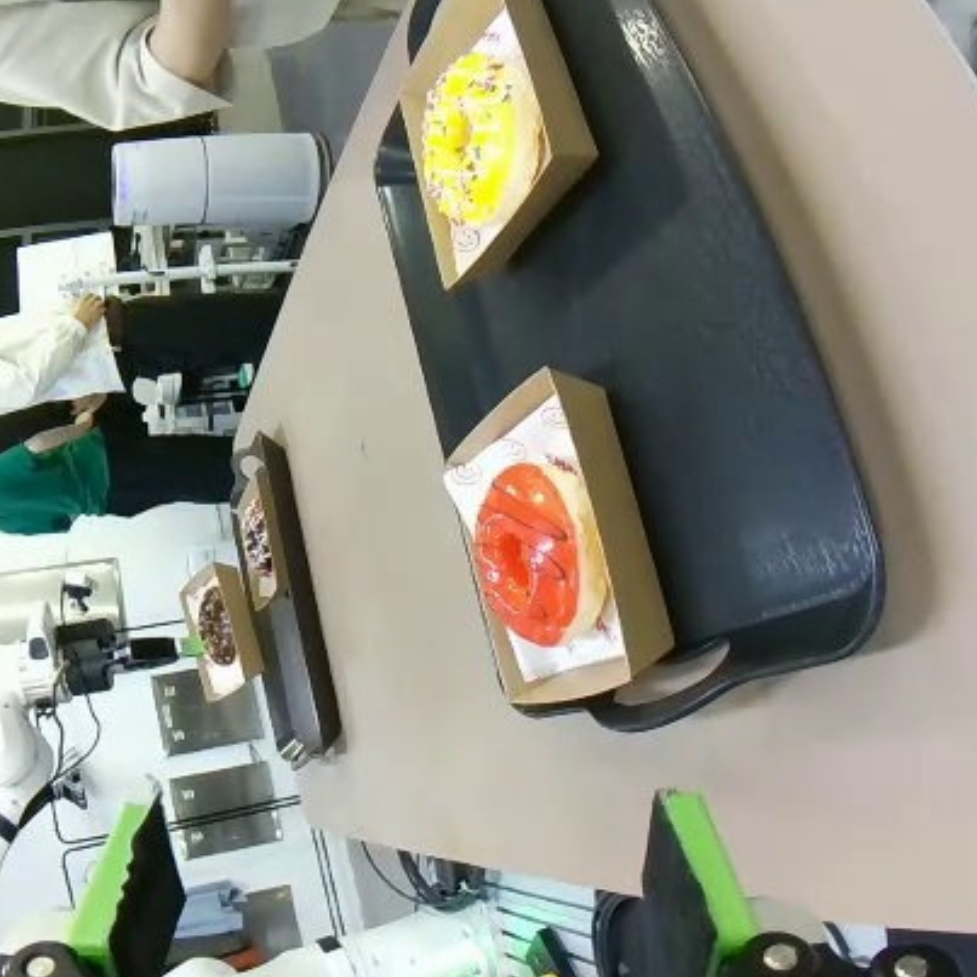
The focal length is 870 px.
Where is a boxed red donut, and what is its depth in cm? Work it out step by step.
Position in the image: (536, 481)
Endpoints: (513, 393), (596, 692)
Size in the image = sqrt((596 - 513)**2 + (692 - 393)**2) = 310 px
Actual size ~ 14.8 cm
Distance from the camera = focal length * actual size / size in the image = 870 * 14.8 / 310 = 41.5 cm
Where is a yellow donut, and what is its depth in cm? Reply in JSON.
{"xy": [481, 134], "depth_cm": 39.4}
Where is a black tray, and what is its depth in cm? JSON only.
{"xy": [648, 287], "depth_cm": 35.5}
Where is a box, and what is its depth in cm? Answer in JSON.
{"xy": [444, 49], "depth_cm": 43.1}
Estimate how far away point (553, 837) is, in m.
0.528
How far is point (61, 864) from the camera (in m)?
4.087
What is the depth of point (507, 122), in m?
0.376
